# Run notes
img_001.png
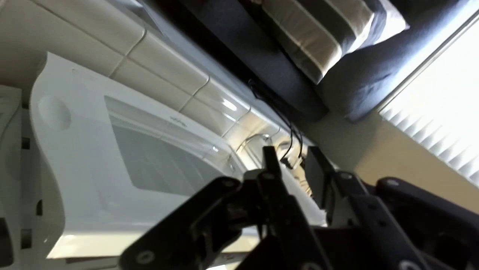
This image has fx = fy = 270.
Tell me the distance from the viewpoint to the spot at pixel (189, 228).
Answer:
9.2 cm
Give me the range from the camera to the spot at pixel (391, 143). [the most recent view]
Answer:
123.9 cm
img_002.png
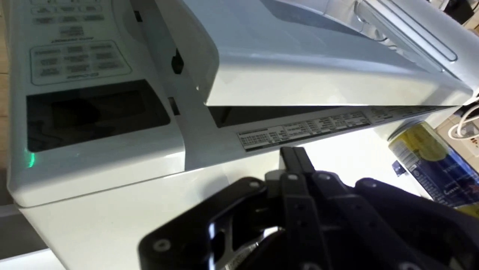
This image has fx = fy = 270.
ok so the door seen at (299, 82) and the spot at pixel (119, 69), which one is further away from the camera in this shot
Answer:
The spot at pixel (119, 69)
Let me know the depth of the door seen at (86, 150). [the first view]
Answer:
27.2 cm
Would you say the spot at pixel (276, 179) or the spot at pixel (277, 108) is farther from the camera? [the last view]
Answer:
The spot at pixel (277, 108)
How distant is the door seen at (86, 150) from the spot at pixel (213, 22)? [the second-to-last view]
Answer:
62.7 cm
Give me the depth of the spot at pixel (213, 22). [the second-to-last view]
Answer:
79.2 cm
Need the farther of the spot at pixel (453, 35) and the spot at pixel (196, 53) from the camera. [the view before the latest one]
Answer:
The spot at pixel (453, 35)
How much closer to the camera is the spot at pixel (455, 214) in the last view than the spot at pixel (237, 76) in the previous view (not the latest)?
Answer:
97.3 cm
